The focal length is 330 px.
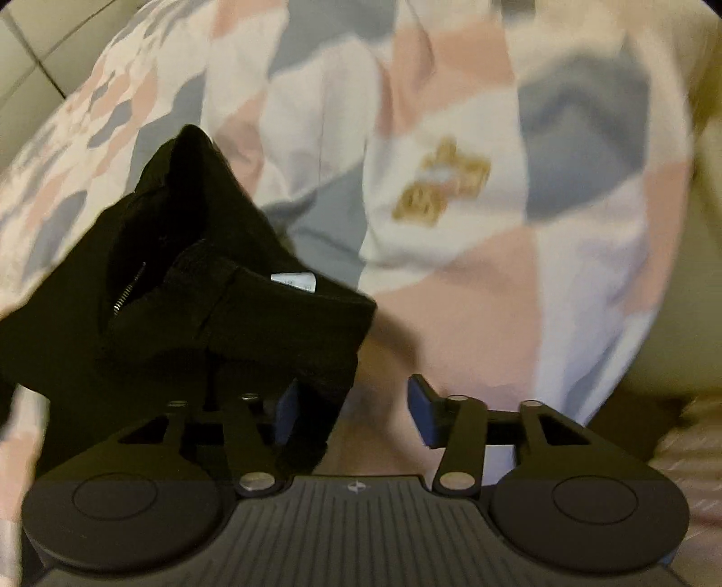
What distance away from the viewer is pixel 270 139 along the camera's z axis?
23.9 cm

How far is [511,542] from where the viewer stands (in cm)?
4.0

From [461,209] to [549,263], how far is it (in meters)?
0.06

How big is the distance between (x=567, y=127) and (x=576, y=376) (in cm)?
16.2

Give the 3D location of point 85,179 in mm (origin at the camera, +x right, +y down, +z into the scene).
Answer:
(-415, -194, 363)

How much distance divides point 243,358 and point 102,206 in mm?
343

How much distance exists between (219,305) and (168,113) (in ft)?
1.04

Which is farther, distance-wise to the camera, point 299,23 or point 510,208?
point 299,23

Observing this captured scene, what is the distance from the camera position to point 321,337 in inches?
6.43

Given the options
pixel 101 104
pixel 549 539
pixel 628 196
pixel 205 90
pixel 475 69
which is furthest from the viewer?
pixel 101 104

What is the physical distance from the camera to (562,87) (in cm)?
16.5

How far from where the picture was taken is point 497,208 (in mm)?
184

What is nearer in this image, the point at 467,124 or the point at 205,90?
the point at 467,124

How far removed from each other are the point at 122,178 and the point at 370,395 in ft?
1.30

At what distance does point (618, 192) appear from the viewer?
165 mm

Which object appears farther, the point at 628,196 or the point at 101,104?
the point at 101,104

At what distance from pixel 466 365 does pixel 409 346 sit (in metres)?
0.03

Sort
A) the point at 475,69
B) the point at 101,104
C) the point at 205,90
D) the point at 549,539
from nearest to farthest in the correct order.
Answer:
the point at 549,539 < the point at 475,69 < the point at 205,90 < the point at 101,104

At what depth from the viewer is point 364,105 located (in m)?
0.22

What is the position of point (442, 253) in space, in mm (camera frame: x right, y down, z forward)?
(50, -31, 186)

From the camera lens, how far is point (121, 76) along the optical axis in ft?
1.51

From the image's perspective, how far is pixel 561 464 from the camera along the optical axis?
56 mm

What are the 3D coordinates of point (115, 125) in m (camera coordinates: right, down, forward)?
(-0.394, -0.296, 0.384)
